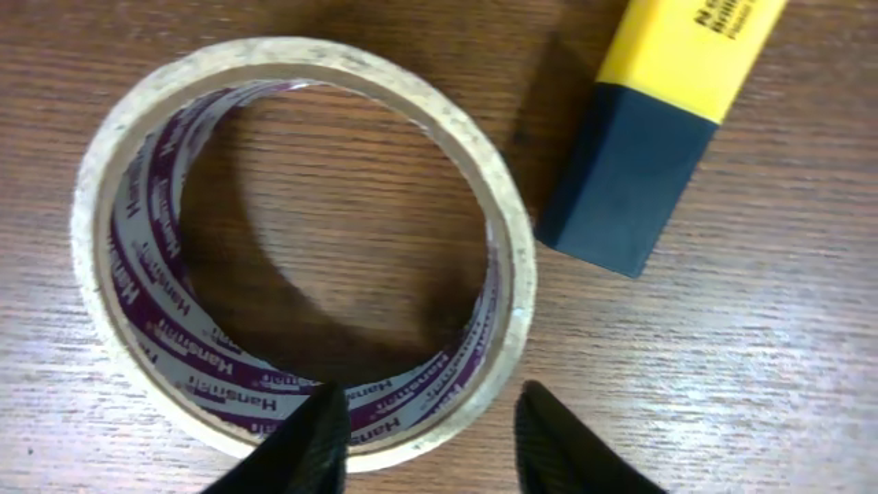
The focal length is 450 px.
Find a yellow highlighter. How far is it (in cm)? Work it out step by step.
Pixel: (687, 41)
Opposite edges: (596, 85), (707, 145)
Apparent size = sqrt((707 - 596)^2 + (145 - 85)^2) = 126 px
Real size ≈ 2.4 cm
Distance = focal length * real size / apparent size = 450 * 2.4 / 126 = 8.6 cm
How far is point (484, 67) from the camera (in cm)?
9.7
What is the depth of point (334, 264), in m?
0.11
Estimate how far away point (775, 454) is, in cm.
12.4
